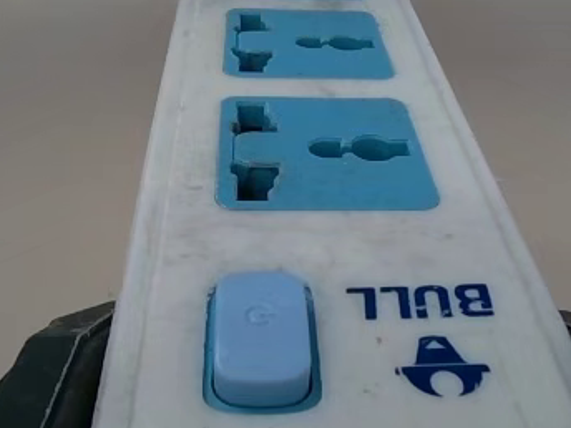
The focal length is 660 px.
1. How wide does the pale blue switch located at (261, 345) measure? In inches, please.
approximately 0.5 inches
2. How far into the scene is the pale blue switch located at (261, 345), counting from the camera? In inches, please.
approximately 2.7 inches
